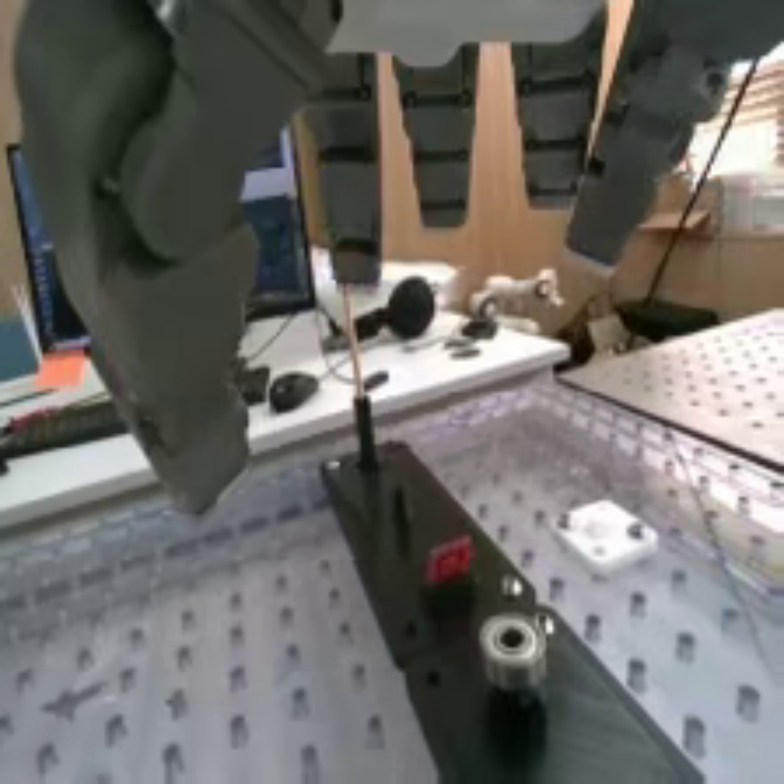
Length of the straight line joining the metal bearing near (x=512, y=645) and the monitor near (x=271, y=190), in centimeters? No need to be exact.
95 cm
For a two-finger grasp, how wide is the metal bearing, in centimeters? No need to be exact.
2 cm
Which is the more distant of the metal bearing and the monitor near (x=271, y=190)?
The monitor
